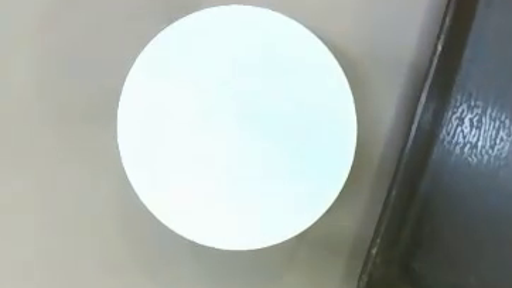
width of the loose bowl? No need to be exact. That'd be about 11 centimetres.
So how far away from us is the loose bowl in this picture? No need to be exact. Estimated at 23 centimetres.
